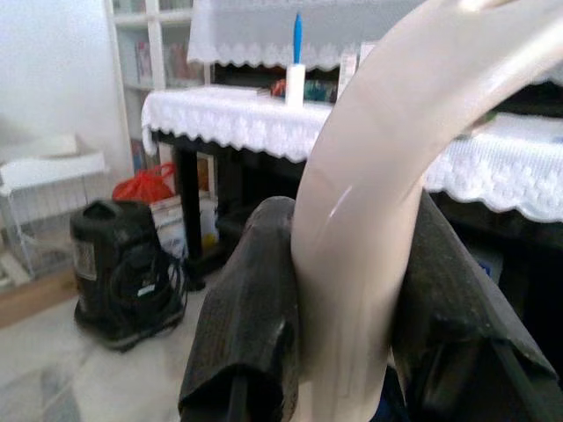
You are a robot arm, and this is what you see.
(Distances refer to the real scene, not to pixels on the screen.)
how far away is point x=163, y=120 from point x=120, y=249 roughly 39.1 cm
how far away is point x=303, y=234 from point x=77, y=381 roughly 116.6 cm
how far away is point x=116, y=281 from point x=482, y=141 roughly 91.9 cm
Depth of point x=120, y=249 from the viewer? It's 95.8 cm away.
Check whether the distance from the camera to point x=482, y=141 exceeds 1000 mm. no
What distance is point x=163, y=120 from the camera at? 105.5 cm, roughly.
